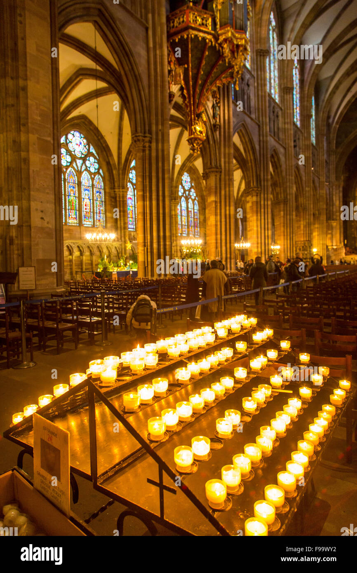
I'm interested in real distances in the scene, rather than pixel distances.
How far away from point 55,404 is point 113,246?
2396 centimetres

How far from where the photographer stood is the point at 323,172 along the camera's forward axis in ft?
128

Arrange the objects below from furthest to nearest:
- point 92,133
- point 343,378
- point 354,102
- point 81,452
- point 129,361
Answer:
1. point 354,102
2. point 92,133
3. point 343,378
4. point 129,361
5. point 81,452

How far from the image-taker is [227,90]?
1895 centimetres

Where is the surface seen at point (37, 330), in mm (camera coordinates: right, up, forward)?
(-2653, -835, 6566)

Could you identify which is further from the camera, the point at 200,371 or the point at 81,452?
the point at 200,371

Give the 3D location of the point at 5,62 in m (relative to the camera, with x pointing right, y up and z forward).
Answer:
(-4.01, 5.19, 8.07)

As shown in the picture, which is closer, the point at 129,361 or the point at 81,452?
the point at 81,452

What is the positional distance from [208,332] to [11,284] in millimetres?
5789

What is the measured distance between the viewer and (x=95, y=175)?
80.5 feet

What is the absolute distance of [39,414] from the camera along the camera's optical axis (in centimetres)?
158

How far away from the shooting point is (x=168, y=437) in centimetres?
182

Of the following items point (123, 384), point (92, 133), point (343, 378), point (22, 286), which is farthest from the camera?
point (92, 133)

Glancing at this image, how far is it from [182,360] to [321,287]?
8.09m

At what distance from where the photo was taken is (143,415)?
7.31 feet

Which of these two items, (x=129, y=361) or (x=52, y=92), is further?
(x=52, y=92)

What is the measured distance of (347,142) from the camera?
4206cm

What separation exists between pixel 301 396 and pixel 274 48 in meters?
31.1

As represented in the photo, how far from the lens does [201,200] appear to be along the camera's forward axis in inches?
1380

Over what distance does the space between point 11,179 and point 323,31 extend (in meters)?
32.7

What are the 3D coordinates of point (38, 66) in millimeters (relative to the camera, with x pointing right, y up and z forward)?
(-3383, 5341, 8445)

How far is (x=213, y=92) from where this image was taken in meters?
14.1

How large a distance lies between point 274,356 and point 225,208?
17.3 m
